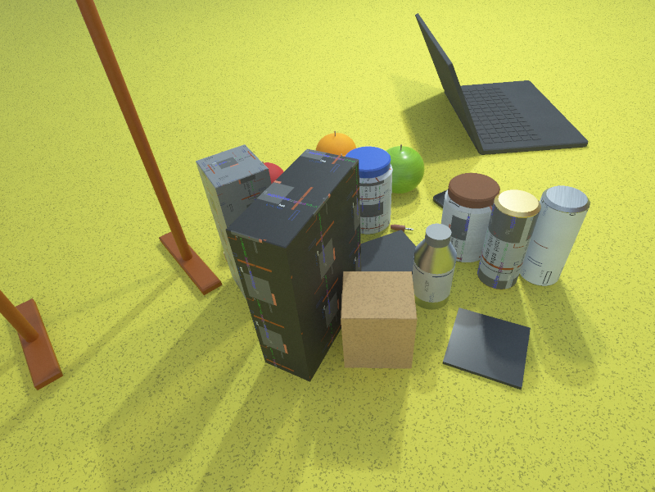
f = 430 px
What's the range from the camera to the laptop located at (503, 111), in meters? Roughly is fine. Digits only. 0.95
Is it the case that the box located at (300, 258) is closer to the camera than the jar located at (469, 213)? Yes.
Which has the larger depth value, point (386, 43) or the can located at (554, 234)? point (386, 43)
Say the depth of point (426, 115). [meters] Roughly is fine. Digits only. 0.98
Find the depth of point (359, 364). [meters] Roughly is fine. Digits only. 0.51
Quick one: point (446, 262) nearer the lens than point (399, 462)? No.
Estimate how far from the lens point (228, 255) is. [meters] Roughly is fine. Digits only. 0.58
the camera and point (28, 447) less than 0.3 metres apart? No.
